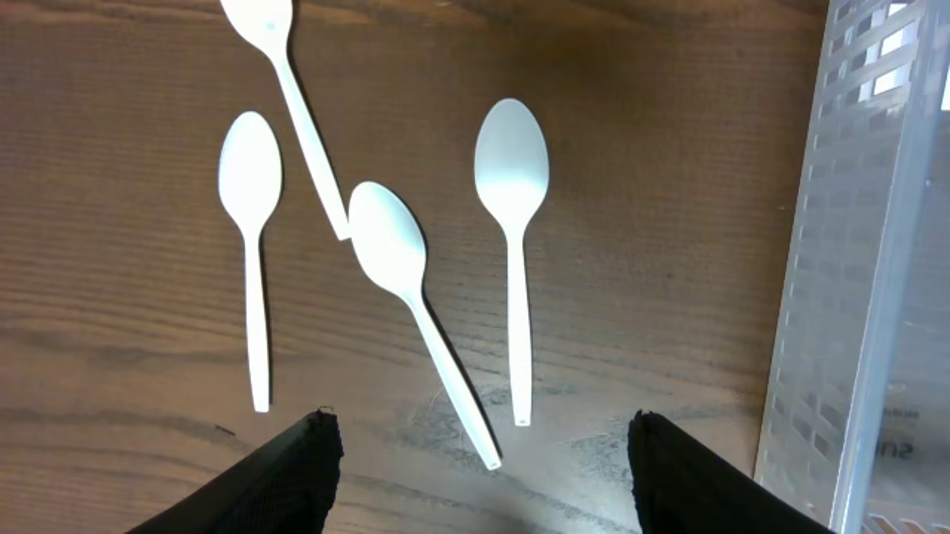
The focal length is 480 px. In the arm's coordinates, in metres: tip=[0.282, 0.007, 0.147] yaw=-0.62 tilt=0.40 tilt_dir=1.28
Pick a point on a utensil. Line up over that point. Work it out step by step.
Utensil: pixel (388, 235)
Spot straight below the gripper: (516, 308)
Gap right in the image ≈ -0.068 m
Gap up in the image ≈ 0.037 m
Image right, in the arm's axes = (cos(yaw), sin(yaw)) = (cos(-0.62), sin(-0.62)) = (0.814, -0.581)
Image up, in the arm's axes = (-sin(yaw), cos(yaw)) = (0.581, 0.814)
Move = gap right · image right + gap up · image up = -0.068 · (0.814, -0.581) + 0.037 · (0.581, 0.814) = (-0.034, 0.070) m
Target = tip + move = (0.282, 0.007) + (-0.034, 0.070) = (0.248, 0.077) m
Distance to move = √((-0.034)² + 0.070²) = 0.078 m
Already lined up (within 0.02 m)? 0.078 ≥ 0.02, so no
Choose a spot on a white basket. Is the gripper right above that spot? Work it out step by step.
White basket: pixel (855, 467)
Spot straight below the gripper: (516, 308)
Gap right in the image ≈ 0.115 m
Gap up in the image ≈ -0.034 m
Image right, in the arm's axes = (cos(yaw), sin(yaw)) = (cos(-0.62), sin(-0.62)) = (0.814, -0.581)
Image up, in the arm's axes = (-sin(yaw), cos(yaw)) = (0.581, 0.814)
Move = gap right · image right + gap up · image up = 0.115 · (0.814, -0.581) + (-0.034) · (0.581, 0.814) = (0.074, -0.094) m
Target = tip + move = (0.282, 0.007) + (0.074, -0.094) = (0.356, -0.087) m
Distance to move = √(0.074² + (-0.094)²) = 0.120 m
Lined up (within 0.02 m)? 0.120 ≥ 0.02, so no
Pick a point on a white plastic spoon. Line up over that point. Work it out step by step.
White plastic spoon: pixel (248, 168)
Spot straight below the gripper: (516, 308)
Gap right in the image ≈ -0.148 m
Gap up in the image ≈ 0.073 m
Image right, in the arm's axes = (cos(yaw), sin(yaw)) = (cos(-0.62), sin(-0.62)) = (0.814, -0.581)
Image up, in the arm's axes = (-sin(yaw), cos(yaw)) = (0.581, 0.814)
Move = gap right · image right + gap up · image up = -0.148 · (0.814, -0.581) + 0.073 · (0.581, 0.814) = (-0.078, 0.145) m
Target = tip + move = (0.282, 0.007) + (-0.078, 0.145) = (0.204, 0.152) m
Distance to move = √((-0.078)² + 0.145²) = 0.165 m
Already lined up (within 0.02 m)? 0.165 ≥ 0.02, so no
